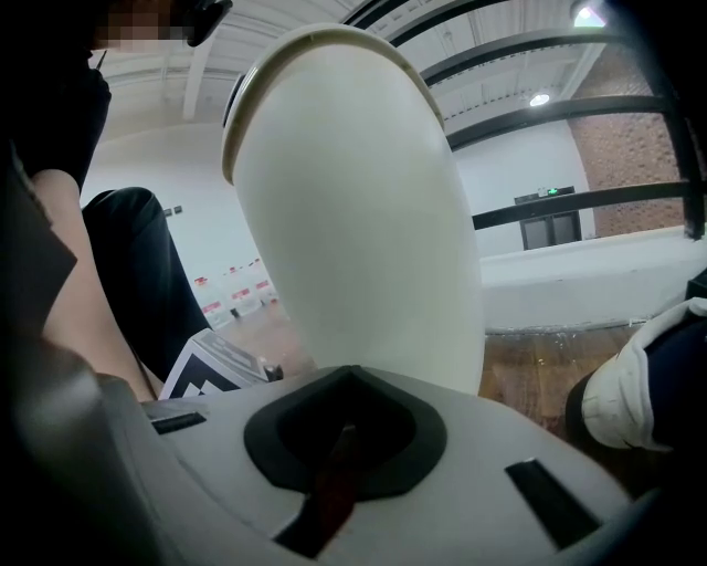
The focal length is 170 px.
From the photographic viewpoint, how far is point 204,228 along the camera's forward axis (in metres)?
1.65

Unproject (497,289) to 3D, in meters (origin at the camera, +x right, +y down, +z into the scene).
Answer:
(0.305, 0.017, 0.286)

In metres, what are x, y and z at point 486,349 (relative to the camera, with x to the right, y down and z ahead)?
(0.258, 0.133, 0.258)

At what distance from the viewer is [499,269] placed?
0.35 m

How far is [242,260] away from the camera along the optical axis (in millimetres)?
1907

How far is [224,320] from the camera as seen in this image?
64.72 inches

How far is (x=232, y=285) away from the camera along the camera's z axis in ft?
5.84

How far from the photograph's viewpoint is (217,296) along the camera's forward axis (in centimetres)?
164.1

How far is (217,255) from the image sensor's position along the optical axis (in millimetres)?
1720

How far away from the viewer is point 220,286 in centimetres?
168.7

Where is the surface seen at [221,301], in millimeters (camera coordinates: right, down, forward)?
(-1536, 236, 1662)

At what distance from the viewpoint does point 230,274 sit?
178.5cm
